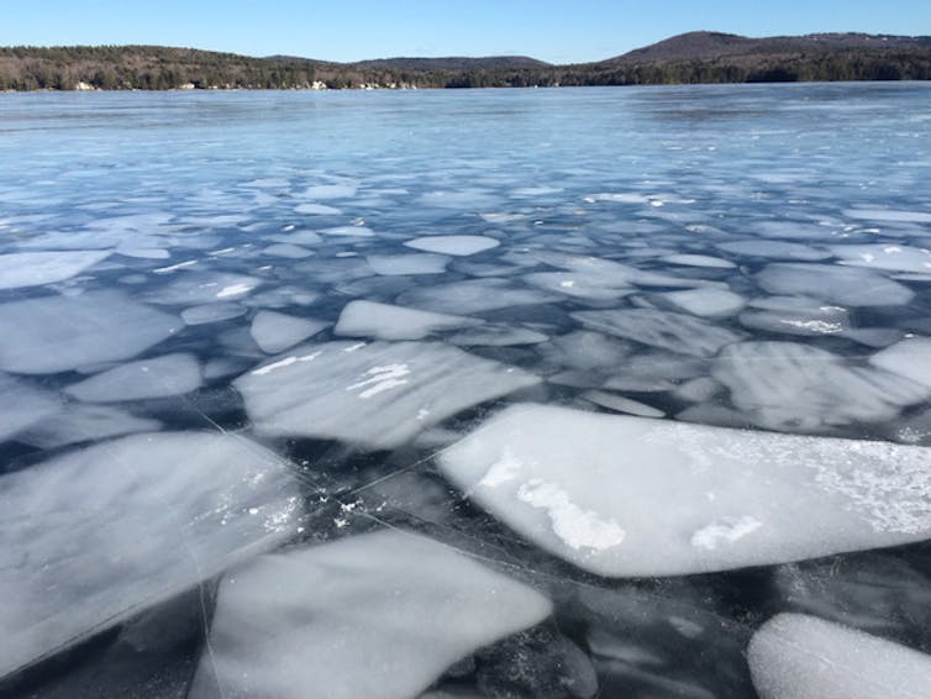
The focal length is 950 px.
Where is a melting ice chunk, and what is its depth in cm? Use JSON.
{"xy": [371, 389], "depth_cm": 483.9}
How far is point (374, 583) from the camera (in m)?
3.477
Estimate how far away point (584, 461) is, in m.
4.104
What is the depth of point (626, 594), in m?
3.394
